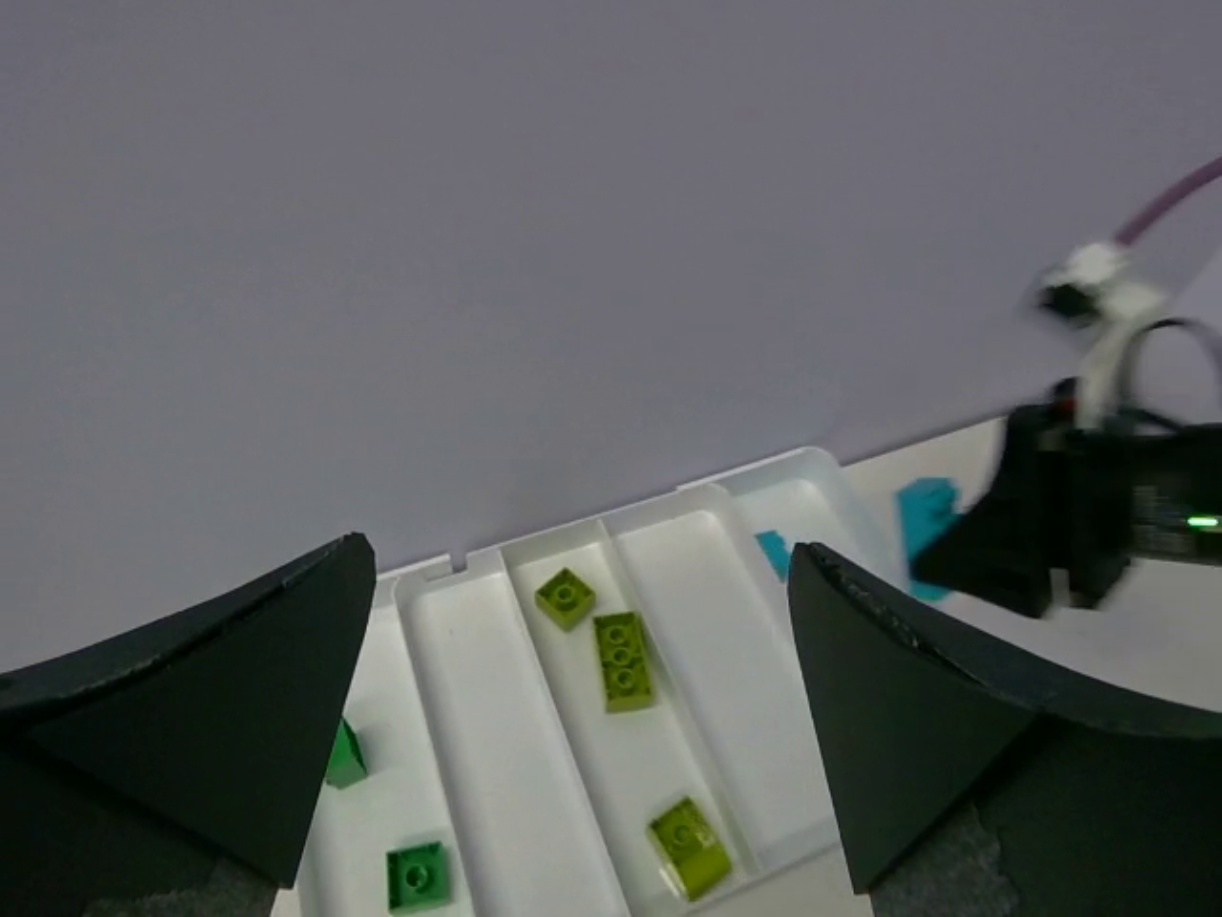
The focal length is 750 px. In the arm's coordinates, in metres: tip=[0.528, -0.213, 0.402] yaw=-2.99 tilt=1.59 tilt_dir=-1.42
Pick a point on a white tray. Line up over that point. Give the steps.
White tray: at (499, 755)
Where the gripper would land: (557, 914)
Gap right in the picture: about -0.044 m
Gap up in the picture: about 0.091 m
Picture right, in the arm's axes = (cos(yaw), sin(yaw)) = (cos(-2.99), sin(-2.99)) = (-0.989, -0.151)
Picture up, in the arm's axes = (-sin(yaw), cos(yaw)) = (0.151, -0.989)
Move = gap right * picture right + gap up * picture up = -0.044 * (-0.989, -0.151) + 0.091 * (0.151, -0.989) = (0.057, -0.083) m
Goal = tip + move = (0.528, -0.213) + (0.057, -0.083) = (0.585, -0.296) m
Distance to move = sqrt(0.057^2 + (-0.083)^2) = 0.101 m
Lined up already (within 0.02 m)? 0.101 >= 0.02, so no
